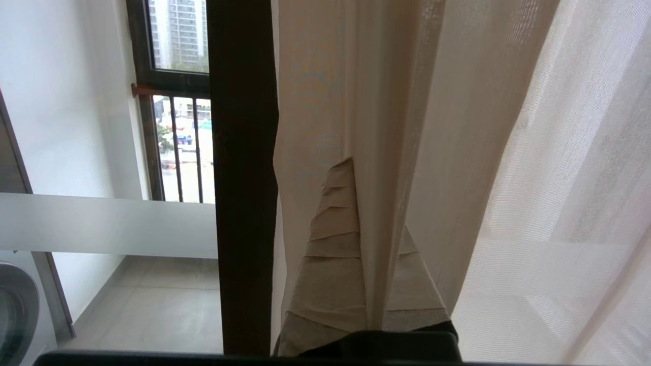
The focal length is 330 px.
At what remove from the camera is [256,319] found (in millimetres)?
367

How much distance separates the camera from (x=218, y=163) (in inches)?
10.88
